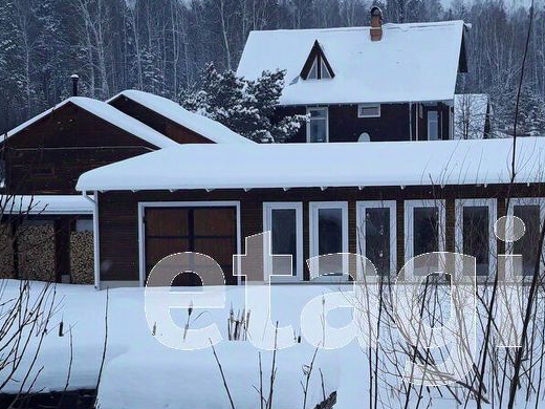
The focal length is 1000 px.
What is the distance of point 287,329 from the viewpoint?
9720mm

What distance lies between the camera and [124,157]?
26683 mm

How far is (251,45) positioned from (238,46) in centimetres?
1548

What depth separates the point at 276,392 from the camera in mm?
5808

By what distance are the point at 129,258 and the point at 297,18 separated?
38.3 metres

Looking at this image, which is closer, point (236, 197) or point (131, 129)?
point (236, 197)

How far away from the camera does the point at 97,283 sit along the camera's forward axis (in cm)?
1973

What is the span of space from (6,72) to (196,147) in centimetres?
2110

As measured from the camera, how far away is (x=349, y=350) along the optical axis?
11760 millimetres

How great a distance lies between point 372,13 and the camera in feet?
122

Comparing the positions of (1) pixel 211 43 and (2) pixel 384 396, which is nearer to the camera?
(2) pixel 384 396

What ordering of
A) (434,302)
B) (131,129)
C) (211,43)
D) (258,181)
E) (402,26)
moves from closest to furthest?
(434,302)
(258,181)
(131,129)
(402,26)
(211,43)

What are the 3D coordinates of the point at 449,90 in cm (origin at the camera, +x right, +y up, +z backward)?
(596, 382, -3375)

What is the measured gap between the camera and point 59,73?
42118 mm

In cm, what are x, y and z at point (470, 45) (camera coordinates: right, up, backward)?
(934, 747, -4737)

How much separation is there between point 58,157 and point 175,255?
8733mm

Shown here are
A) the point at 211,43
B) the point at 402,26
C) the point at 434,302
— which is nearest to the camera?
the point at 434,302

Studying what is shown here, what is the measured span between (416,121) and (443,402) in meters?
25.6

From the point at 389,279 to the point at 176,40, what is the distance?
47.2 metres

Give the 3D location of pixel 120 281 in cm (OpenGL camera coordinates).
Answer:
(-305, -156, -2026)

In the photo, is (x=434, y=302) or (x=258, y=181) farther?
(x=258, y=181)

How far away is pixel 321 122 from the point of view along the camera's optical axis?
115 feet

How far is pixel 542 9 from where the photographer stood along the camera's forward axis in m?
63.8
